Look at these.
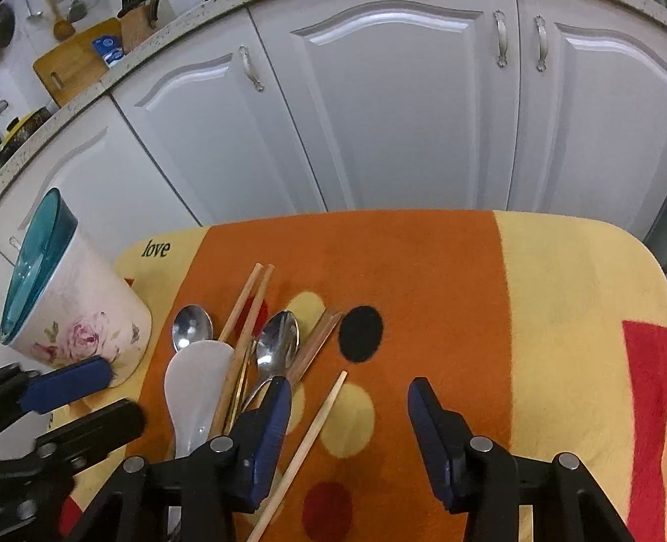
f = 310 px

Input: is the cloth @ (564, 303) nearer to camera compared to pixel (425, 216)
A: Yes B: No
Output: A
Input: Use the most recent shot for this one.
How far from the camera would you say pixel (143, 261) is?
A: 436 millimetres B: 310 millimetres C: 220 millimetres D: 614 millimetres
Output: B
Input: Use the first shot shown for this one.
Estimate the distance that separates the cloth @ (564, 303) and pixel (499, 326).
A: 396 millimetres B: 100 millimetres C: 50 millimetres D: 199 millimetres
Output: C
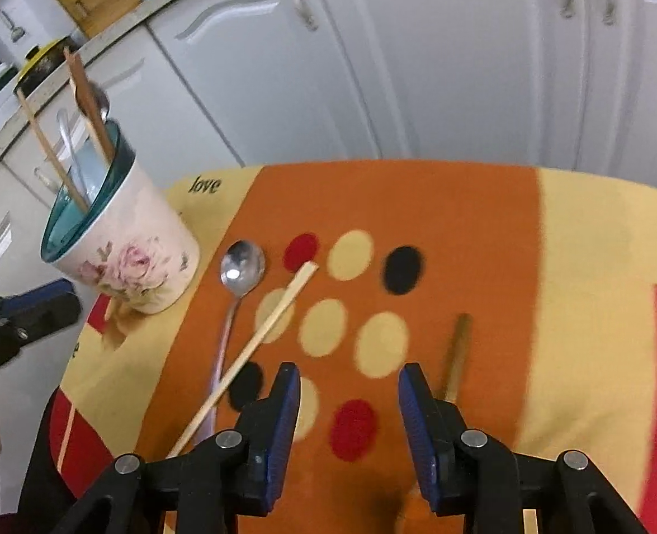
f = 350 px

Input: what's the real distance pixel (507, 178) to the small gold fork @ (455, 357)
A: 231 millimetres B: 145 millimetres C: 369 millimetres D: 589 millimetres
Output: B
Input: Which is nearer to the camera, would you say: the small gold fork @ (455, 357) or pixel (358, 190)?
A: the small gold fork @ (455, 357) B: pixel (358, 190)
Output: A
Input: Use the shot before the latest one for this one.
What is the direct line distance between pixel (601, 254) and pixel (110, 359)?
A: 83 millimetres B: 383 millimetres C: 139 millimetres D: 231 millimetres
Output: B
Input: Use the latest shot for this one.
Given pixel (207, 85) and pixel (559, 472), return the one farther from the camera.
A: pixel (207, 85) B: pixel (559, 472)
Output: A
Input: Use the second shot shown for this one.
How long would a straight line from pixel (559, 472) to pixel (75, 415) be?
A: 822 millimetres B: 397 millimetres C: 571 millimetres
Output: B
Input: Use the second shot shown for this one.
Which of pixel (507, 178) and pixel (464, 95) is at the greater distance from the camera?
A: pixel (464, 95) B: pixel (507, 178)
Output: A
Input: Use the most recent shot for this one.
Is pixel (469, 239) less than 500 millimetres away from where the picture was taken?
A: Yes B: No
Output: A
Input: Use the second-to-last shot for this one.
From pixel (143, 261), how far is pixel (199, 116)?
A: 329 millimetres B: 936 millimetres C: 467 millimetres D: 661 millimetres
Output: C
